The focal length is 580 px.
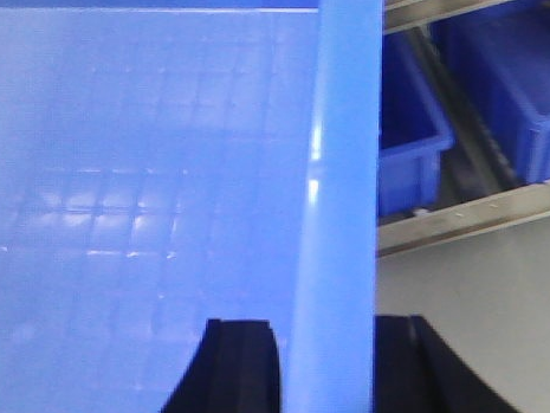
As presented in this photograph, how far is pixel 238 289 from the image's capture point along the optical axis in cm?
27.4

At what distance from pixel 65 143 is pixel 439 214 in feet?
2.917

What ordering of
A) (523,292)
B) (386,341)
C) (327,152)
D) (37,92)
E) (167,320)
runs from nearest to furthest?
1. (386,341)
2. (327,152)
3. (167,320)
4. (37,92)
5. (523,292)

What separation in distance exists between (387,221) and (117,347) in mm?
896

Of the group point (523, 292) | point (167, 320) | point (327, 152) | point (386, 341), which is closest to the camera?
point (386, 341)

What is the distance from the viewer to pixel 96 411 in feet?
0.835

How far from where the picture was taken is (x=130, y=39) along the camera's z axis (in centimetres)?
33.1

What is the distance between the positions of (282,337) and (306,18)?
19.3 cm

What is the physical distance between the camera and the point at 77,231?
0.290m

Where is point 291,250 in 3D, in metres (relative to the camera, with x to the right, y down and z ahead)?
(0.009, 0.024, 0.320)

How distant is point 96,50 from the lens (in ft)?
1.088

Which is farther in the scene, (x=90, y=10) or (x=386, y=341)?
(x=90, y=10)

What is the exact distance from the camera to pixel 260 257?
0.294 meters

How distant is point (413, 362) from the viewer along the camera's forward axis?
0.097 m

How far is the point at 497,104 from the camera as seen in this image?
1.002 meters

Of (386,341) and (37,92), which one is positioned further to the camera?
(37,92)

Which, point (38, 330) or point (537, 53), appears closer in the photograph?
point (38, 330)

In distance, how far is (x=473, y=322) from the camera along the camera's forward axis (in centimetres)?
101.5

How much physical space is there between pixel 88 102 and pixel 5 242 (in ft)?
0.270

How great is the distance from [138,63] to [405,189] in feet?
2.515

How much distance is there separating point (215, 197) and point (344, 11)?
0.442ft

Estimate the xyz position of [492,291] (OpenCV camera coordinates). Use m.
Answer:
(0.373, 0.146, 0.994)

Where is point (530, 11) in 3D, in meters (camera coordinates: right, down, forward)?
(0.513, -0.393, 1.155)
